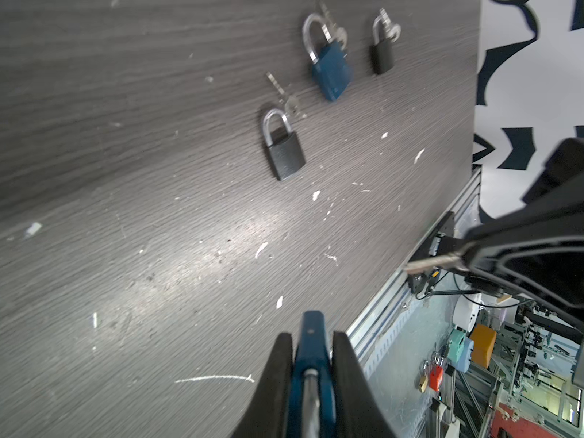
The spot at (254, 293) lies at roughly 22 centimeters from the camera.
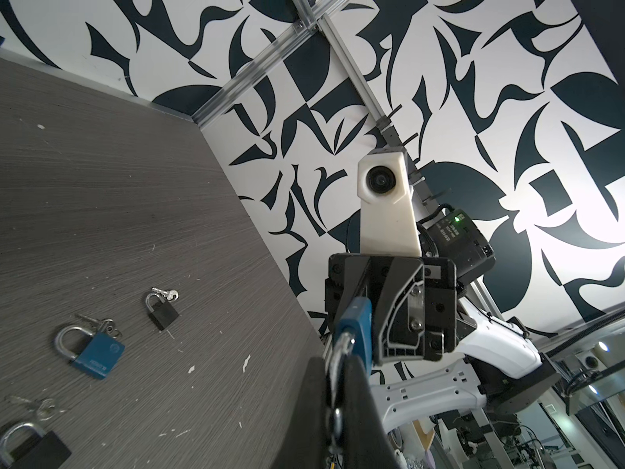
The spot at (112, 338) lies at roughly 33 centimeters from the camera.
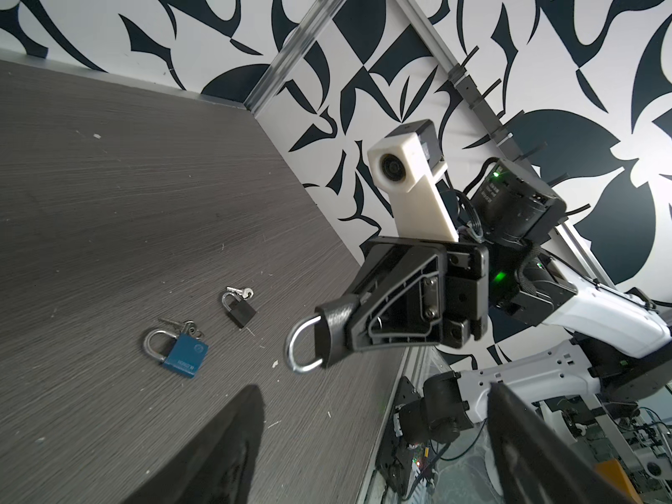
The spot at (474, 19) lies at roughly 55 centimeters from the camera.
